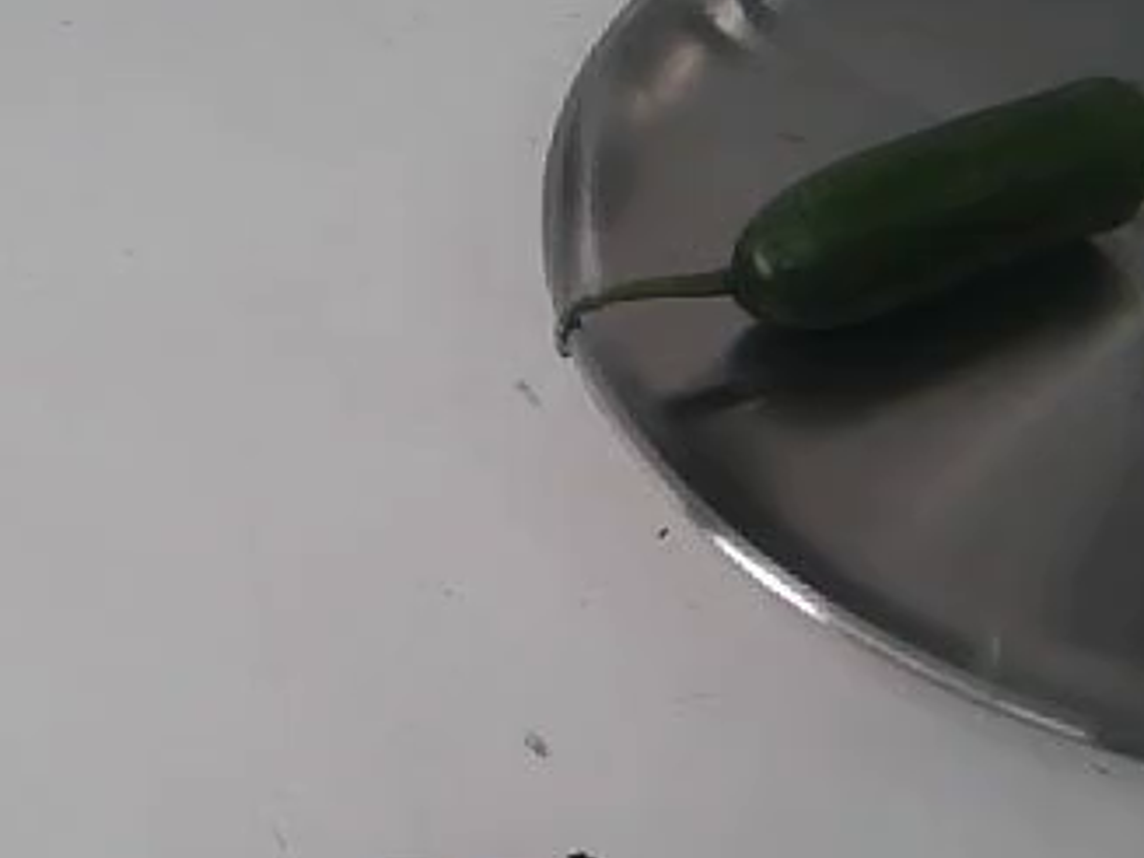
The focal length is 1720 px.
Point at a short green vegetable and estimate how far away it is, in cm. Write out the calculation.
Location: (995, 187)
Edge pixels: (834, 165), (888, 310)
Size in the image = sqrt((888 - 834)**2 + (310 - 165)**2) = 155 px
Actual size ~ 2.6 cm
Depth = focal length * actual size / size in the image = 1720 * 2.6 / 155 = 28.9 cm
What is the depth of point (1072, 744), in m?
0.245
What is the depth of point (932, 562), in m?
0.269
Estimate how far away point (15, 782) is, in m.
0.259
